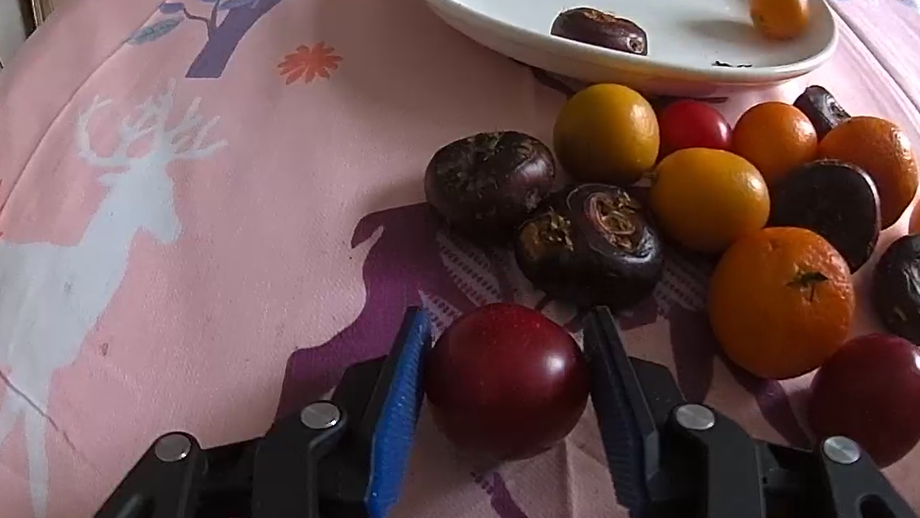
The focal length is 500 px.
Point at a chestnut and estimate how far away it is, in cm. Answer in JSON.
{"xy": [482, 183], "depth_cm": 15.1}
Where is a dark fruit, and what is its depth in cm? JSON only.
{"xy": [591, 249], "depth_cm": 13.7}
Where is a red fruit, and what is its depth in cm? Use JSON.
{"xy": [505, 370], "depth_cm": 9.9}
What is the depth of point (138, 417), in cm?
11.0
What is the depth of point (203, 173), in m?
0.175
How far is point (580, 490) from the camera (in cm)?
11.1
